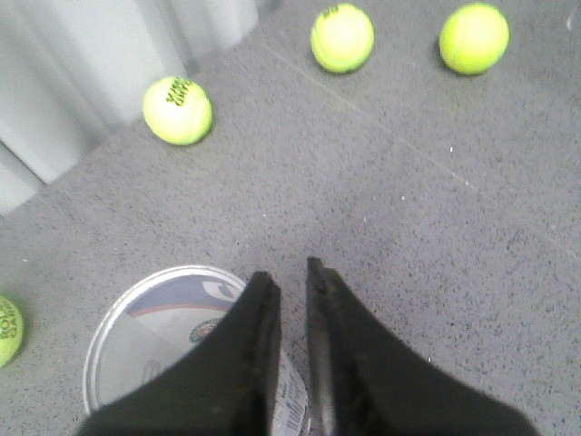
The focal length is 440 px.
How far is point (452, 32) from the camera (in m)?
0.460
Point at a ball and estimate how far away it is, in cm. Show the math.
Pixel: (341, 34)
Endpoints: (310, 38), (373, 38)
Apparent size = 373 - 310 = 63 px
Actual size ~ 6.7 cm
Depth = focal length * actual size / apparent size = 440 * 6.7 / 63 = 46.8 cm
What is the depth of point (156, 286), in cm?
20.4
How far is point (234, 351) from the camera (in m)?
0.078
